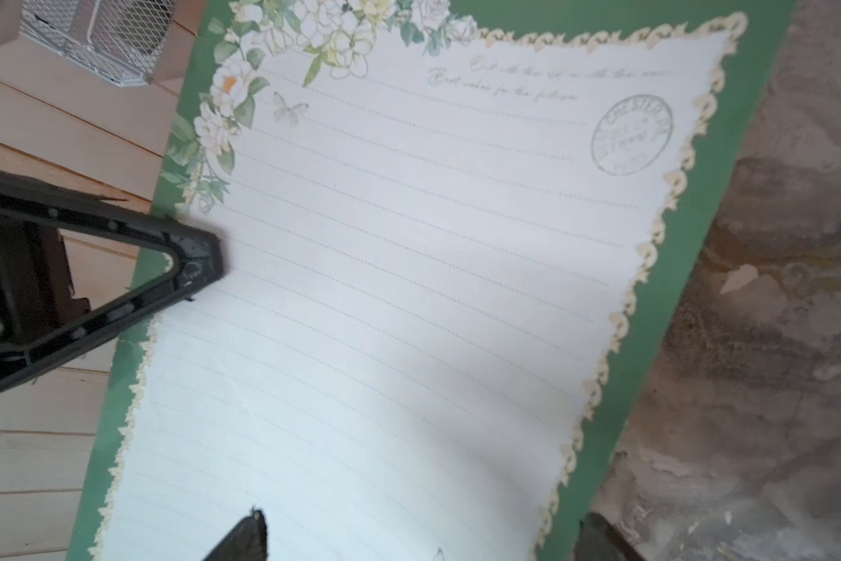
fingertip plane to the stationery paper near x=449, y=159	3.3 in
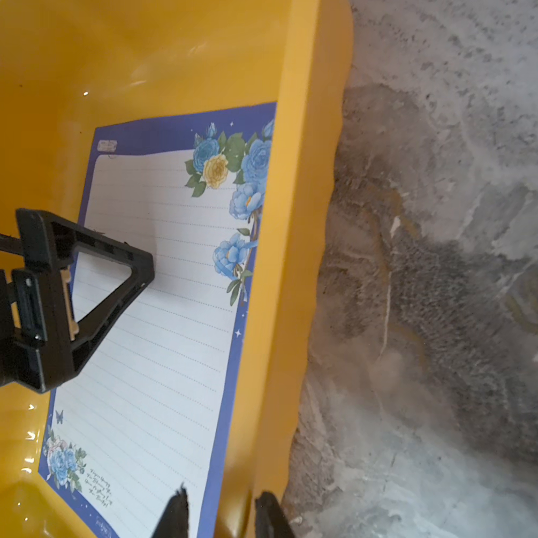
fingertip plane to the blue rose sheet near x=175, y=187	5.8 in
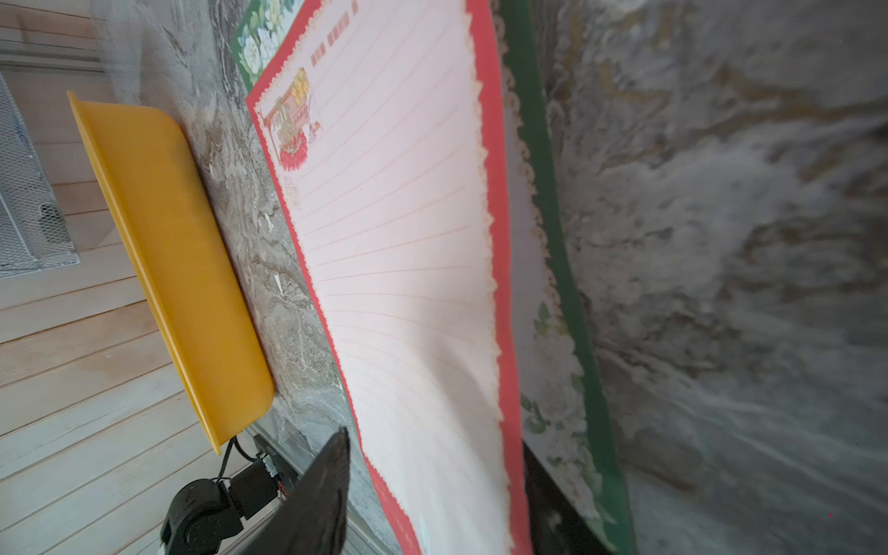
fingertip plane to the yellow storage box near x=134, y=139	8.8 in
